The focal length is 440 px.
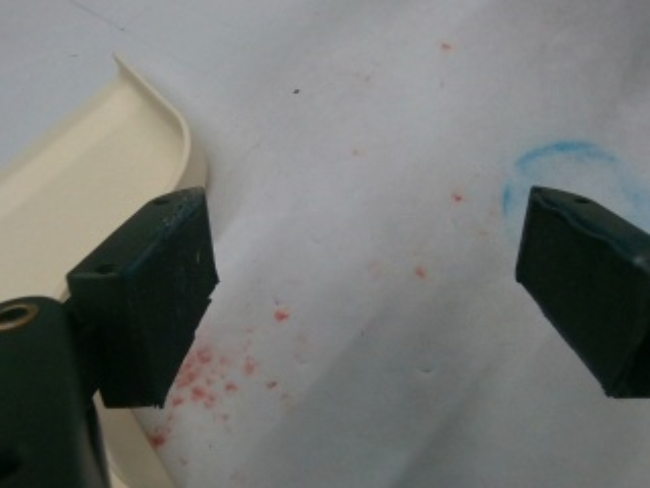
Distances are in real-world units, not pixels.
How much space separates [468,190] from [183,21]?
0.581 feet

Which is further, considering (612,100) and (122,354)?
(612,100)

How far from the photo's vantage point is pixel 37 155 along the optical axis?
204 mm

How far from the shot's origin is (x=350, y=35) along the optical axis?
193 millimetres

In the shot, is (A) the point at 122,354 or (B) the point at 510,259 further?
(B) the point at 510,259

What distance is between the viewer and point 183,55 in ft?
0.71

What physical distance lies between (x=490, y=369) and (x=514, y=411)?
1.2 cm

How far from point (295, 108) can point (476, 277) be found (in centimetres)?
10.1

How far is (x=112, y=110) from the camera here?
20.5 centimetres

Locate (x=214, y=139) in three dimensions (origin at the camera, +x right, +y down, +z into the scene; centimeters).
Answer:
(-4.6, -4.3, 18.5)

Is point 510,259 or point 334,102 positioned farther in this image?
point 334,102

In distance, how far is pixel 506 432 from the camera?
0.363ft

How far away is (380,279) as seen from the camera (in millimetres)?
138

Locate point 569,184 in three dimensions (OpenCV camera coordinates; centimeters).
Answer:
(7.8, -1.9, 13.6)

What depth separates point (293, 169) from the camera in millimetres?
167

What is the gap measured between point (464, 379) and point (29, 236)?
17.5 cm

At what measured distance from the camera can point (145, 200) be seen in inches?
6.93

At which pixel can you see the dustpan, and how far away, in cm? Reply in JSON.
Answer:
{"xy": [35, 204], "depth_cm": 19.1}
